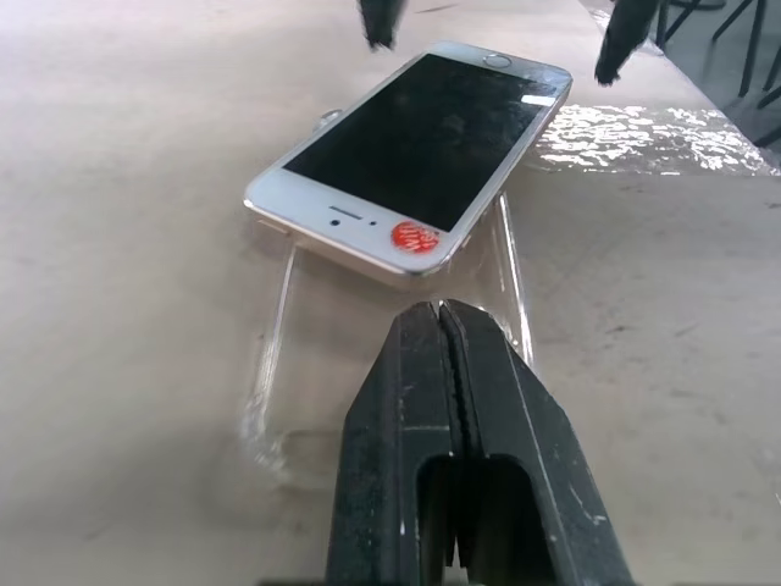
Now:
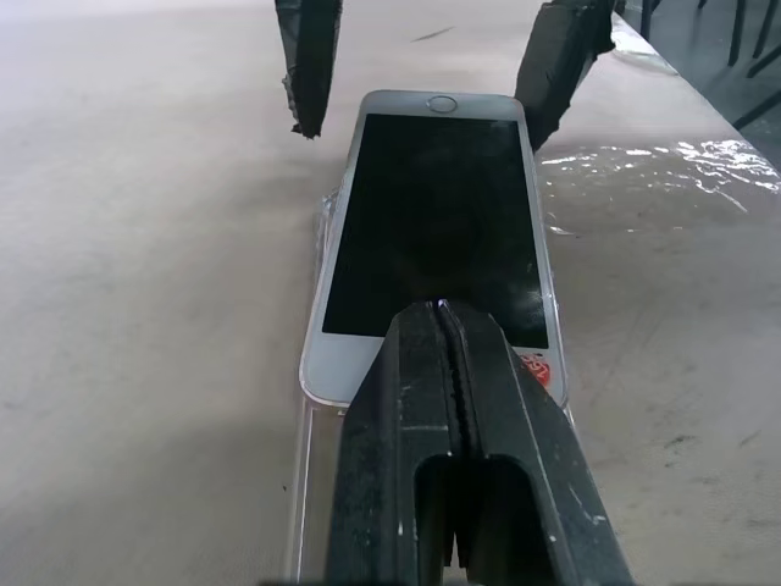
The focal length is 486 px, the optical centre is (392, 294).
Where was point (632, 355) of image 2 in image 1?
[588, 264]
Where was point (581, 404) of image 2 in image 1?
[535, 297]
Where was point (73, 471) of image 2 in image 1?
[79, 312]
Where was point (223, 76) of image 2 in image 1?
[242, 25]
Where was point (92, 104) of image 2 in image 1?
[118, 38]
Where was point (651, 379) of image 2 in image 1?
[602, 282]
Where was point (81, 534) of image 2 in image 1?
[81, 357]
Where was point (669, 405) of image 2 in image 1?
[615, 303]
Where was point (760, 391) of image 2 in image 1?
[699, 299]
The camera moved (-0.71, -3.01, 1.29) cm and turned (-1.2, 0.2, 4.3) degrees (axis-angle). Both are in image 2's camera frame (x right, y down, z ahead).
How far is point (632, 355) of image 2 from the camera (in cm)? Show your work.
In image 1: (588, 264)
Lens distortion: small
Corrected for the turn = (588, 264) rotated by (1.2, -0.2, -4.3) degrees = (583, 239)
Parallax in y = 239 − 355 = -116 px
Pixels from centre = 239 − 294 = -55 px
Depth = (focal length × move down − pixels from centre × move ahead) ÷ parallax = (486 × (-3.01) − (-55) × 1.29) ÷ (-116) = (-1462.86 − (-70.95)) ÷ (-116) = -1391.91 ÷ (-116) = 12.0 cm
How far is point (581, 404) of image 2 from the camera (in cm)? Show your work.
In image 1: (535, 297)
Lens distortion: small
Corrected for the turn = (535, 297) rotated by (1.2, -0.2, -4.3) degrees = (533, 276)
Parallax in y = 276 − 404 = -128 px
Pixels from centre = 276 − 294 = -18 px
Depth = (focal length × move down − pixels from centre × move ahead) ÷ parallax = (486 × (-3.01) − (-18) × 1.29) ÷ (-128) = (-1462.86 − (-23.22)) ÷ (-128) = -1439.64 ÷ (-128) = 11.2 cm
